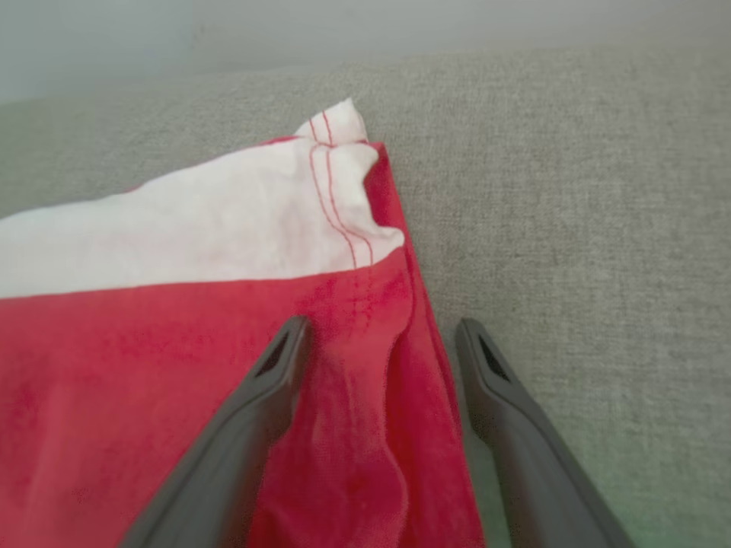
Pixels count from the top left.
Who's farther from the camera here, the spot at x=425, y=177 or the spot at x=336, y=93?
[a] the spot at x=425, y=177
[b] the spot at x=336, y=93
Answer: b
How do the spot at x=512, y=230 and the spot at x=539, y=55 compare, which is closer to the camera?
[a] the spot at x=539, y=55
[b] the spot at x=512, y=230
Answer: b
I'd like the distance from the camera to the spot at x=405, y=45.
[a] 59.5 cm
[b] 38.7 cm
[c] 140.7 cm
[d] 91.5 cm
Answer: b
